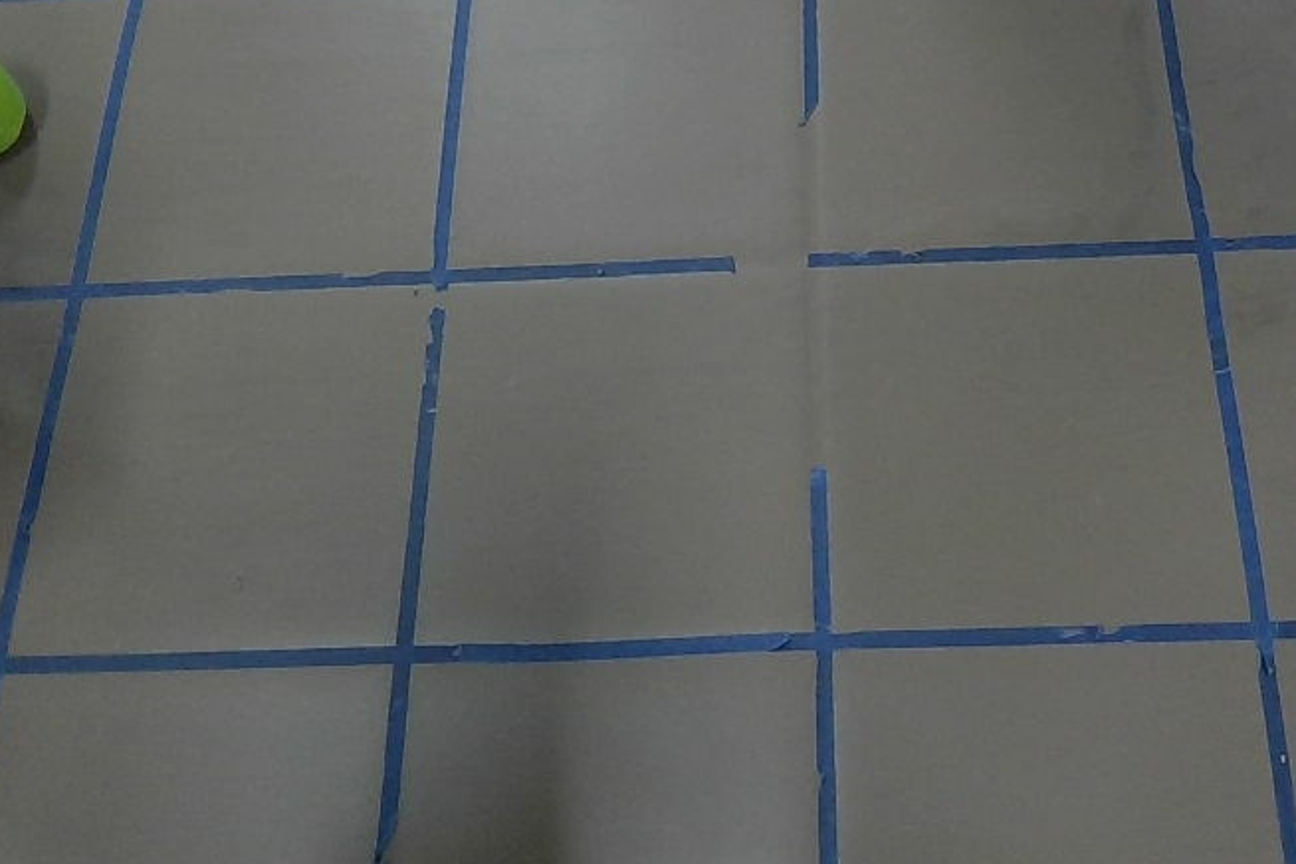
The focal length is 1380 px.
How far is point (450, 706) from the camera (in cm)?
78.0
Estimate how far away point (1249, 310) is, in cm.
85.8
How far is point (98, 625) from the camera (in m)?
0.81
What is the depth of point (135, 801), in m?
0.77
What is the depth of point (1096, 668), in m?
0.77
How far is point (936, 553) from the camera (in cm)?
80.0
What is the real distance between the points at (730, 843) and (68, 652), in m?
0.40
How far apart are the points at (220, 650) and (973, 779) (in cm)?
43.5
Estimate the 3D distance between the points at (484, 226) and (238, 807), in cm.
37.1
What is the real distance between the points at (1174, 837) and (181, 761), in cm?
54.8
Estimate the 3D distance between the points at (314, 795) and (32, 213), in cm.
44.4
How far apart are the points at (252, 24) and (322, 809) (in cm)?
53.9
